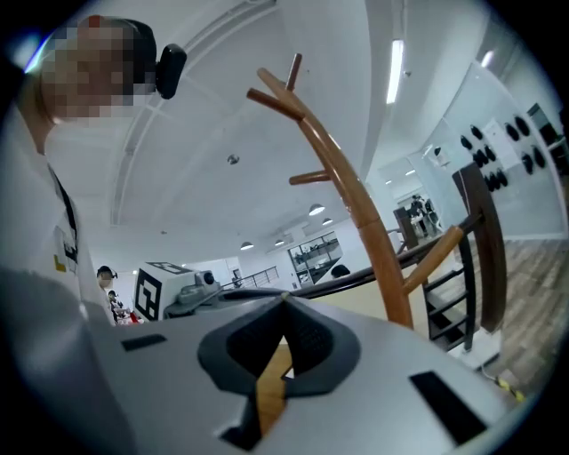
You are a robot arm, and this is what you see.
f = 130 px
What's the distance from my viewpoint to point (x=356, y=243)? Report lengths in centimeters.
571.2 cm, roughly.
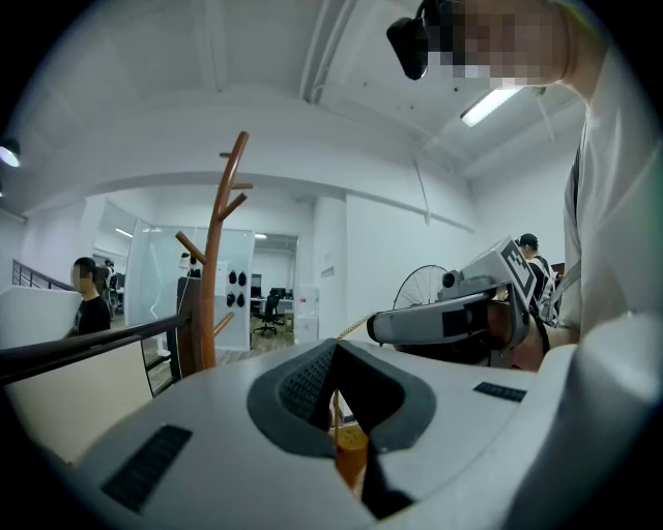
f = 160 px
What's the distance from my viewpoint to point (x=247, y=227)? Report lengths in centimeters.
296.3 cm, roughly.
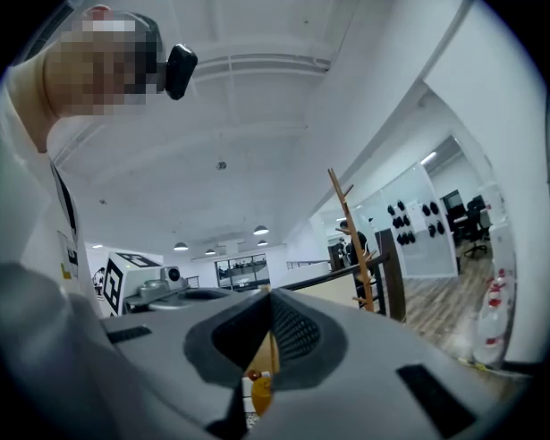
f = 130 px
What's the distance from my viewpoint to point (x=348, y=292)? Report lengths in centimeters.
104.1 cm, roughly.
